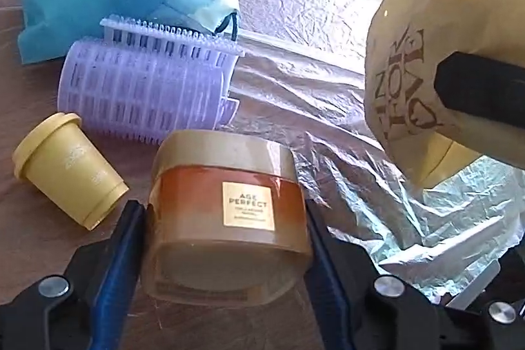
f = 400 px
A list sorted from nearest to farthest from the camera puts the purple ribbed roller at x=152, y=84 before the orange cream jar at x=229, y=214. Is that order wrong or correct? Wrong
Trimming the image from the bottom edge upward, which of the small yellow cup at x=68, y=168 or the purple ribbed roller at x=152, y=84 stays visible longer? The purple ribbed roller
If the camera wanted to lean toward the purple ribbed roller at x=152, y=84, which way would it lean, left or right? Left
Tapping the small yellow cup at x=68, y=168 on its right side as the camera sees it: will that move the small yellow cup at x=68, y=168 away from the purple ribbed roller at x=152, y=84? Yes
From the camera's view, which side of the orange cream jar at x=229, y=214 faces away from the small yellow cup at x=68, y=168, left or right, so a sideways reach there won't hit the small yellow cup at x=68, y=168? Right
Suppose a cable pulls the purple ribbed roller at x=152, y=84 and the orange cream jar at x=229, y=214 toward the lens at the same speed. Does the purple ribbed roller at x=152, y=84 arrive first? No
